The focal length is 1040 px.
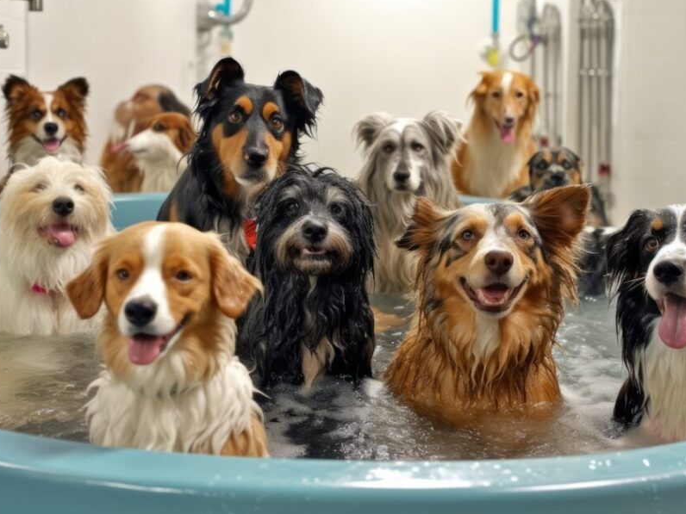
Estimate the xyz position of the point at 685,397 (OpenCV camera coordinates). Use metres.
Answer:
(0.69, 0.28, 2.09)

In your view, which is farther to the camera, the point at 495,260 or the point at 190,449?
the point at 495,260

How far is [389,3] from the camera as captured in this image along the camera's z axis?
906cm

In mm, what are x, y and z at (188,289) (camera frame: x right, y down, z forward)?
(-249, 53, 1677)

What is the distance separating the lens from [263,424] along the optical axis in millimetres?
2071

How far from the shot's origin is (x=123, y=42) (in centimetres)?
727

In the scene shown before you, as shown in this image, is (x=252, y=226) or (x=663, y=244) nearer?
(x=663, y=244)

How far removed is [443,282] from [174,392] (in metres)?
0.88

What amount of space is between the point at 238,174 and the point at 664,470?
5.52 feet

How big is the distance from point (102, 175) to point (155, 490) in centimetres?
186

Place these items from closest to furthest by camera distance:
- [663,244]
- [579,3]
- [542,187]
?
[663,244] < [542,187] < [579,3]

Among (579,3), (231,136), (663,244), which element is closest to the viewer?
(663,244)

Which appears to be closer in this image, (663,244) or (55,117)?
(663,244)

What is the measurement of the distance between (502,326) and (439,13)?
711cm

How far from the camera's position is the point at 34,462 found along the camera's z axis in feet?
5.03

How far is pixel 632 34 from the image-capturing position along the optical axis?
20.9 feet

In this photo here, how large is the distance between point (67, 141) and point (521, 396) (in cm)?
309

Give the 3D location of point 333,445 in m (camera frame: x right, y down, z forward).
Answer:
(-0.02, 0.40, 2.18)

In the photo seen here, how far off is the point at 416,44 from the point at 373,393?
22.7ft

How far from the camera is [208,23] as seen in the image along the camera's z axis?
28.9ft

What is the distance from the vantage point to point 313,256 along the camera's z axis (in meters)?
2.44

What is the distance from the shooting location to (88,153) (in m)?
6.35

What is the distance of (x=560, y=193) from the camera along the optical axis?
2.40m
